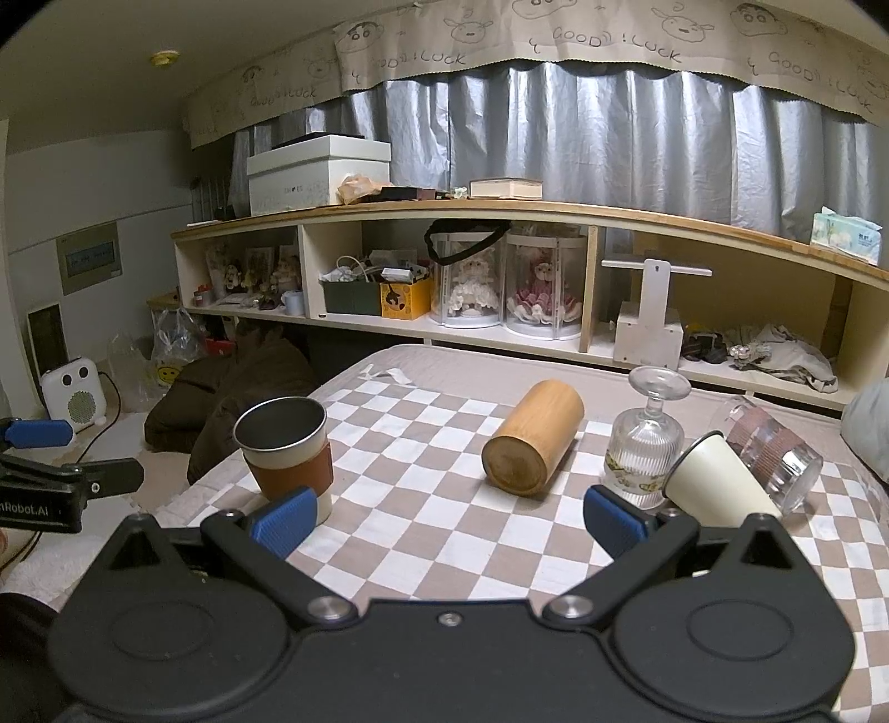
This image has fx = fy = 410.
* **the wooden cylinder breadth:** 6.6 cm
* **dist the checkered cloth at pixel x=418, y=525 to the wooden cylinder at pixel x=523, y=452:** 11.4 cm
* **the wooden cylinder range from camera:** 36.3 cm
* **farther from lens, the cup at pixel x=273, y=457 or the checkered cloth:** the checkered cloth
